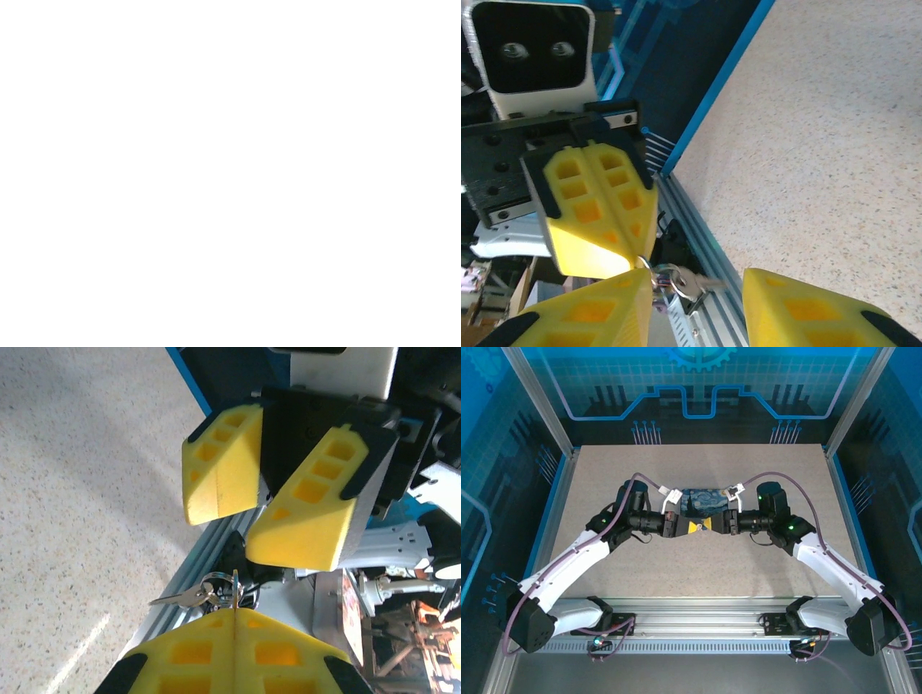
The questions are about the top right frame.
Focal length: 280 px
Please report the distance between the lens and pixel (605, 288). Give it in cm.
Estimated at 7.7 centimeters.
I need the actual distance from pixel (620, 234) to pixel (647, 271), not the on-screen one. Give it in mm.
roughly 34 millimeters
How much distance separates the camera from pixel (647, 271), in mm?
Roughly 88 millimeters.
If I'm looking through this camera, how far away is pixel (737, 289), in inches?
I'd estimate 16.4 inches.
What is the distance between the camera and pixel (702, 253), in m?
Depth: 0.507 meters.
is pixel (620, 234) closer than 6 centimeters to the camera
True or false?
False
